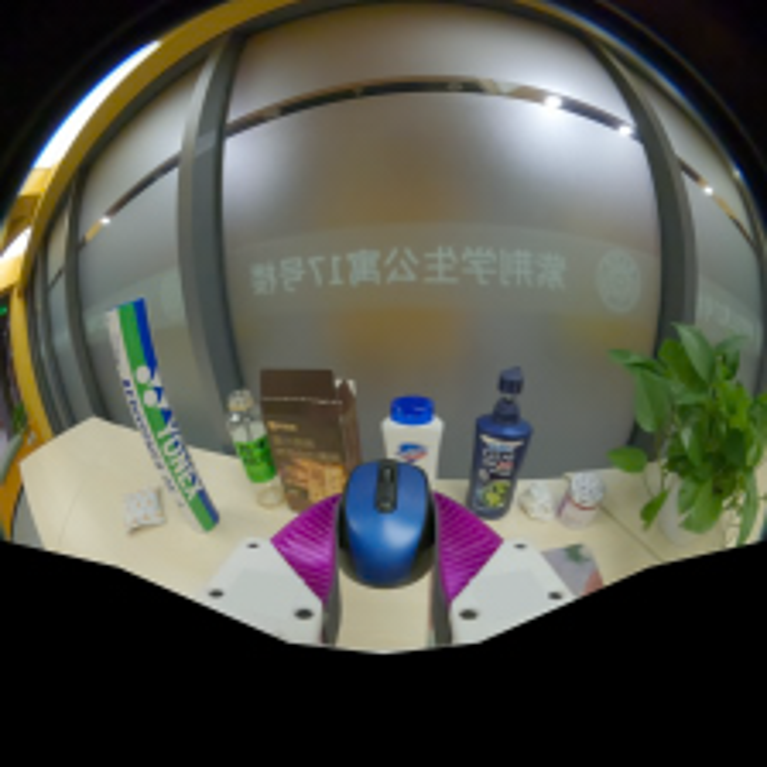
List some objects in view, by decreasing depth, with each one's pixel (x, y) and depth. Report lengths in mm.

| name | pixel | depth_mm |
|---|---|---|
| white crumpled object | [539, 501] | 410 |
| clear green-label plastic bottle | [244, 422] | 408 |
| white bottle with blue cap | [412, 433] | 376 |
| brown cardboard box | [309, 416] | 372 |
| white crumpled object | [587, 487] | 364 |
| dark blue pump bottle | [505, 436] | 359 |
| small white jar | [580, 501] | 351 |

